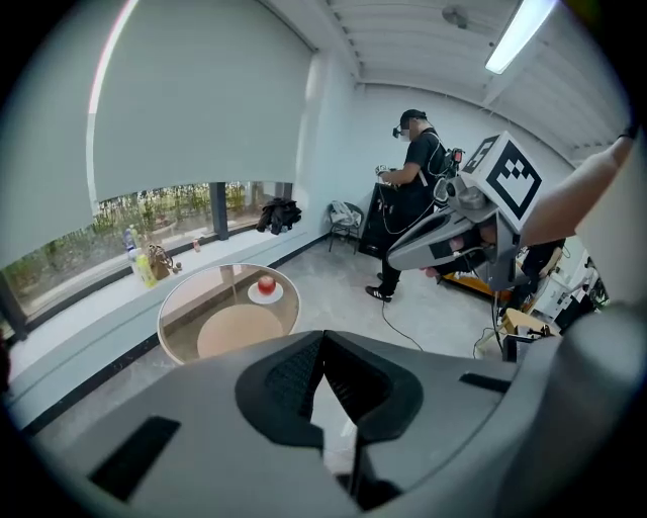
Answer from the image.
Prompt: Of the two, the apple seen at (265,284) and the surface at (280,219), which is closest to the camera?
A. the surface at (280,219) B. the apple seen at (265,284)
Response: B

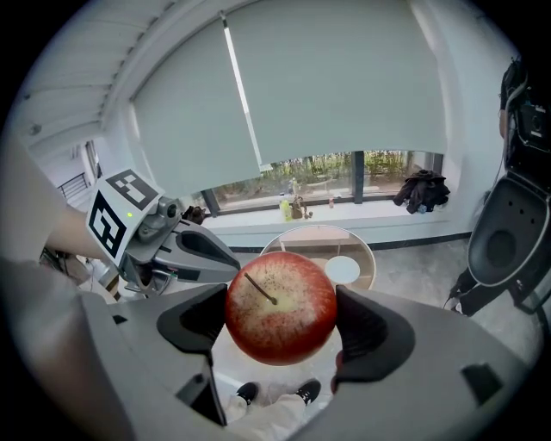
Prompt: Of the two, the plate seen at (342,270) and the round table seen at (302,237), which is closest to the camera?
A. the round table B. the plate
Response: B

